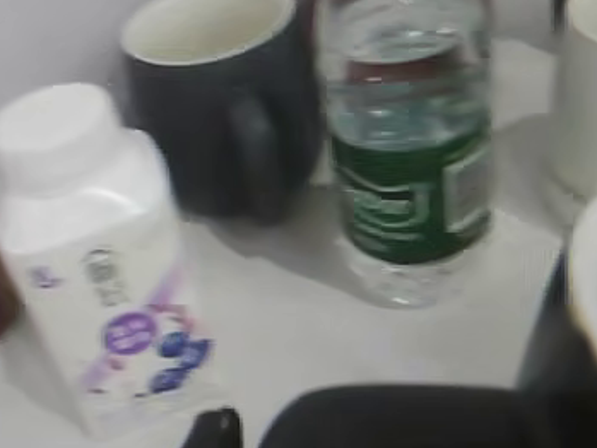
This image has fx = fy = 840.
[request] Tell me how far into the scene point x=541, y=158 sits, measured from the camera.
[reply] 39.8 cm or so.
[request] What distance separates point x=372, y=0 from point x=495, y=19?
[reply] Roughly 25.7 cm in a straight line.
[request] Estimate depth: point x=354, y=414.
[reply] The depth is 8.9 cm.
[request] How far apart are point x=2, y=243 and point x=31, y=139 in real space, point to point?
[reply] About 3.4 cm.
